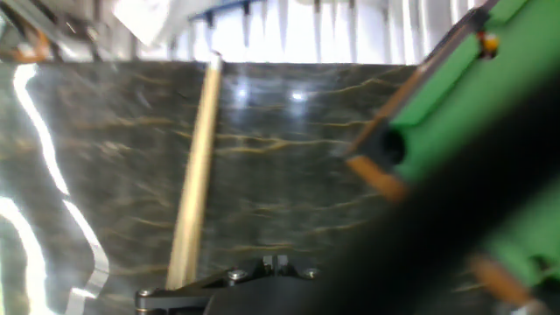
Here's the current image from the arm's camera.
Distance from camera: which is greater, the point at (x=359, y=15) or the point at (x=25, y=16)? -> The point at (x=359, y=15)
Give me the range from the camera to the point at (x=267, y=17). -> 44.0 centimeters
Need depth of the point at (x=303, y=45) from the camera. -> 43.9 centimeters
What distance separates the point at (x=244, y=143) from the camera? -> 41.7 centimeters
